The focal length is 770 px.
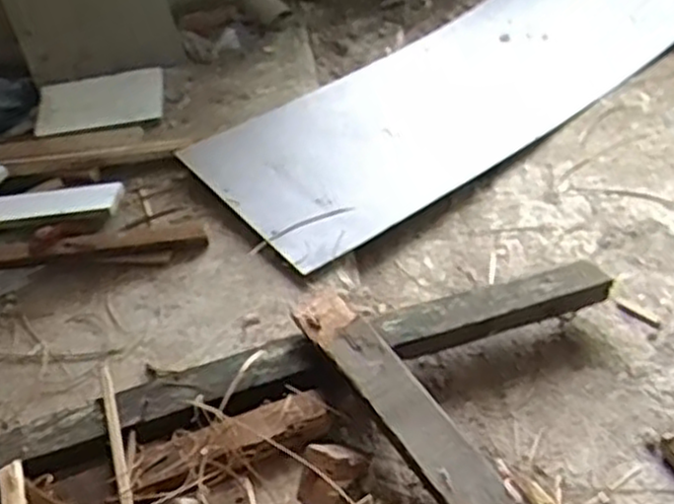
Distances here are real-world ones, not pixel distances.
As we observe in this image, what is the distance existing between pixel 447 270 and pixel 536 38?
1.968ft

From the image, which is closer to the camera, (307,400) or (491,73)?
(307,400)

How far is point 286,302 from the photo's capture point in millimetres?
1079

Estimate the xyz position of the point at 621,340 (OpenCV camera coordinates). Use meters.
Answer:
(0.374, 0.118, 1.035)

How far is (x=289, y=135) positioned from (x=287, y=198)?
0.171 meters

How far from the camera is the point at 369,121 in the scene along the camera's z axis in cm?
134.8

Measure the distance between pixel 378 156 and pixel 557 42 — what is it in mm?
454

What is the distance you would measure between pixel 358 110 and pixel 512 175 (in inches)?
11.41

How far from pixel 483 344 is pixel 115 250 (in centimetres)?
57.4

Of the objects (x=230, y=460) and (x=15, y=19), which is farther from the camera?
(x=15, y=19)

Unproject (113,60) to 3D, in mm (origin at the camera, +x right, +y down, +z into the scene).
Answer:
(-448, -383, 1552)

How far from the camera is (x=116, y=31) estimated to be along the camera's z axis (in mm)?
1537

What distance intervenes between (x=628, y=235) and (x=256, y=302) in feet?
1.828

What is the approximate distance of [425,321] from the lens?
1002 millimetres

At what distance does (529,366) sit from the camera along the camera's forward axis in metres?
1.020

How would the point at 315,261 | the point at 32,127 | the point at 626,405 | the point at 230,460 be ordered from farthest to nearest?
the point at 32,127 → the point at 315,261 → the point at 626,405 → the point at 230,460

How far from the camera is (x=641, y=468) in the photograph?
90.9 cm

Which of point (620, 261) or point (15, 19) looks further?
point (15, 19)

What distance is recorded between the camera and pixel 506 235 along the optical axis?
1193 mm

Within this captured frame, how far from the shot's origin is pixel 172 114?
142.6 centimetres

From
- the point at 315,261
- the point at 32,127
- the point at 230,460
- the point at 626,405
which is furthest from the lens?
the point at 32,127

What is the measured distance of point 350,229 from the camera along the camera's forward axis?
3.883ft

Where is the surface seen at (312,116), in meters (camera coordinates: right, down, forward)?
(-0.044, -0.238, 1.378)
